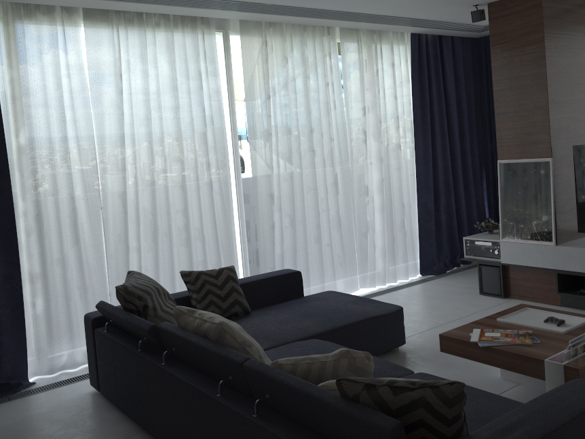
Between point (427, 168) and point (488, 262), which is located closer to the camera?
point (488, 262)

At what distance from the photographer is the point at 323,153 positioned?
5.52 meters

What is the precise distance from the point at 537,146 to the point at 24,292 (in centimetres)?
404

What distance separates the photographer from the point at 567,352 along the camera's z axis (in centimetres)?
287

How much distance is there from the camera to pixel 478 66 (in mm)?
6804

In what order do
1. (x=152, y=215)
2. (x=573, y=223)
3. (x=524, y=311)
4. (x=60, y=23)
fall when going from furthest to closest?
1. (x=573, y=223)
2. (x=152, y=215)
3. (x=60, y=23)
4. (x=524, y=311)

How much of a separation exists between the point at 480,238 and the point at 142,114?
10.3 ft

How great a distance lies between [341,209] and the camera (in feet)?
18.8

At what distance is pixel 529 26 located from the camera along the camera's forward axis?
474 centimetres

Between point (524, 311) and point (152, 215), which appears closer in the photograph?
point (524, 311)

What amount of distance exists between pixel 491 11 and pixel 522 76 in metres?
0.64

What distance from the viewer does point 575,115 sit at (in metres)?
4.96

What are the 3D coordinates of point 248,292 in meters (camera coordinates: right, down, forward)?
(-0.32, 0.53, 4.41)

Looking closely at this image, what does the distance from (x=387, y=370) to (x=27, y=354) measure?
8.36 ft

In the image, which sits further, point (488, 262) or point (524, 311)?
point (488, 262)

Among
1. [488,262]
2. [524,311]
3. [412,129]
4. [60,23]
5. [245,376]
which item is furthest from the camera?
[412,129]

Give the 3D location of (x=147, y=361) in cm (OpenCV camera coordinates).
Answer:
(-73, 71, 307)

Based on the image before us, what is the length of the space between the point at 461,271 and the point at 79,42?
14.4ft

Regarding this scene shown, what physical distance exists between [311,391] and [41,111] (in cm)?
305

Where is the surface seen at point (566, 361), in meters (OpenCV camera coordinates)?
(1.27, 0.66, 2.83)

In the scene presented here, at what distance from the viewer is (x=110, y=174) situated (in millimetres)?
4461

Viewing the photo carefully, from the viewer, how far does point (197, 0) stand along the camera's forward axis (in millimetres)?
4156

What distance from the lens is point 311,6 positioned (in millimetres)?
4624
